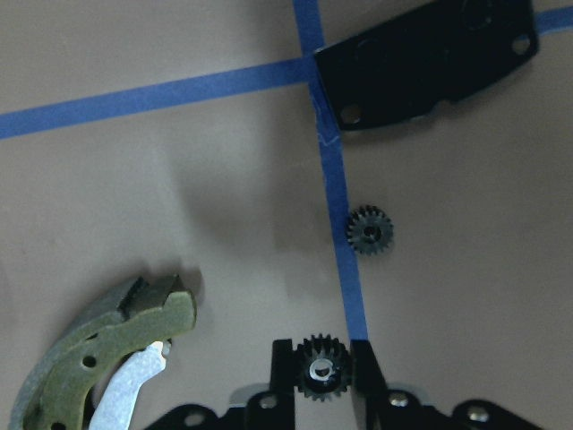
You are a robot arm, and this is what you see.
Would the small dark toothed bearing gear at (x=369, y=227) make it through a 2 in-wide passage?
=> yes
